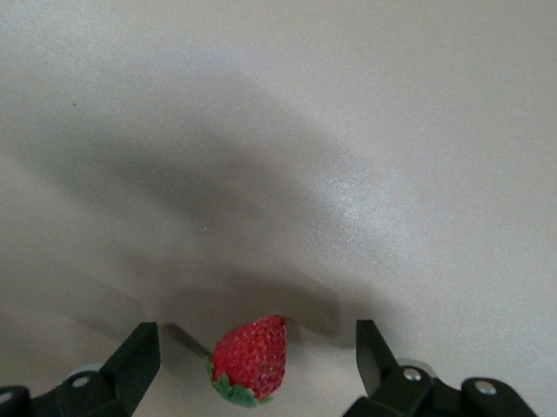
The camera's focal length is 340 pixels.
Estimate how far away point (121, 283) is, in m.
0.145
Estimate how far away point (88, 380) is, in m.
0.107
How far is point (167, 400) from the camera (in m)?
0.151
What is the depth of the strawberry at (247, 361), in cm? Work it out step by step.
Actual size ≈ 3.1 cm
Opposite edges: (206, 361), (285, 361)
Size in the image = 285 − 206 = 79 px
Depth = focal length × actual size / size in the image = 340 × 3.1 / 79 = 13.3 cm
